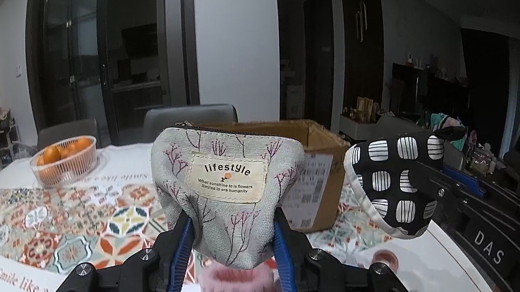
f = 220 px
Width-wise, the grey fabric zip pouch comes in at 6.9 centimeters.
Between the grey fabric zip pouch and the cardboard box, the object deeper in the scene is the cardboard box.
